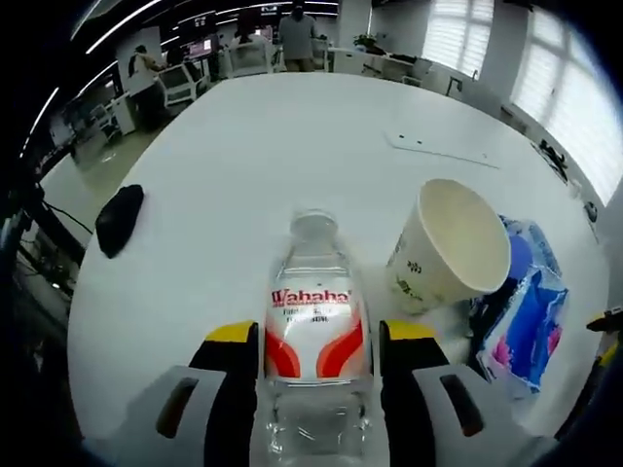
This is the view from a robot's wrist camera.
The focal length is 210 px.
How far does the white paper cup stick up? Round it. about 8 cm
